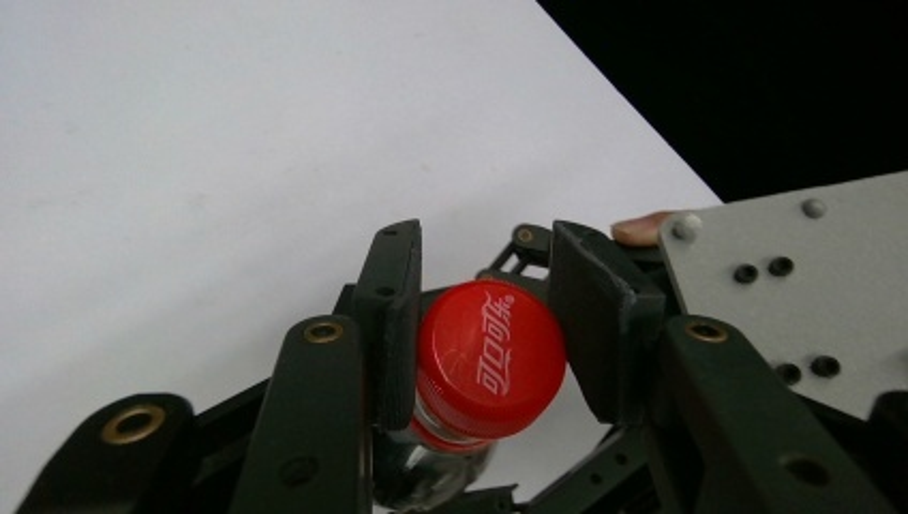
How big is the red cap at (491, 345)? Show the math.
Real size ≈ 3.0 cm
Edge pixels: (491, 281), (491, 437)
Size in pixels = 437 - 281 = 156 px
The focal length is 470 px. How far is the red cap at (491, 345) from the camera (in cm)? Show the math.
Depth = focal length · real size / size in pixels = 470 · 3.0 / 156 = 9.0 cm
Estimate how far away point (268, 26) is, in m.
0.35
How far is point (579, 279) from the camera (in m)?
0.09
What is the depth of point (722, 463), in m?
0.06
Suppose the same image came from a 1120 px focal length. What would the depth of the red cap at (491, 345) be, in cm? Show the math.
Depth = focal length · real size / size in pixels = 1120 · 3.0 / 156 = 21.5 cm
